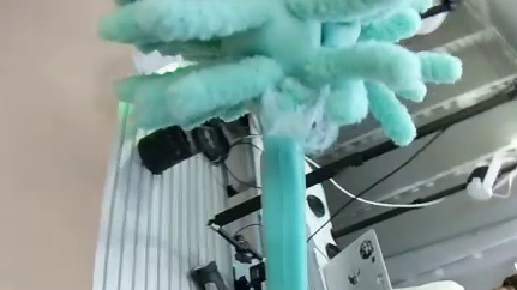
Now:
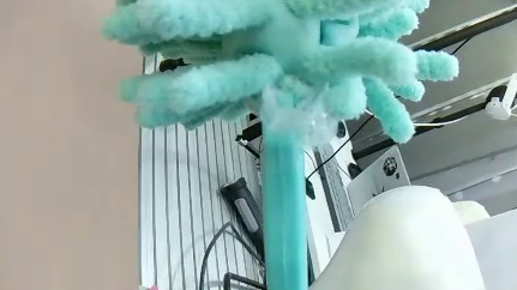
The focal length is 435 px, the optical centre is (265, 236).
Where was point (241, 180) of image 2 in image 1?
[212, 264]
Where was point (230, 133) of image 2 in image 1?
[204, 216]
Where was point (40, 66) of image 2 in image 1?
[0, 154]
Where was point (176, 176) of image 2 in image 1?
[145, 260]
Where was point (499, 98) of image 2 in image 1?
[480, 179]
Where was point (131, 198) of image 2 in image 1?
out of view
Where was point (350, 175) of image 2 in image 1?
[328, 256]
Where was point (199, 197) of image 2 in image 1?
[168, 280]
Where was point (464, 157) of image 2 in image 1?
[446, 234]
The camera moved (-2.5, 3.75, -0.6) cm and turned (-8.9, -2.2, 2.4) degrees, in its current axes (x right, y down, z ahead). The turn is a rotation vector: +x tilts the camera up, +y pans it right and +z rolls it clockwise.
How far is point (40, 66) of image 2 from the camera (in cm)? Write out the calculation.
Match in image 1: (0, 154)
Lens distortion: too large to triangulate
Estimated depth ~ 33.0 cm
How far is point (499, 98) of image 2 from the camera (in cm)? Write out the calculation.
Match in image 1: (480, 179)
Lens distortion: too large to triangulate
Estimated depth ~ 130.6 cm
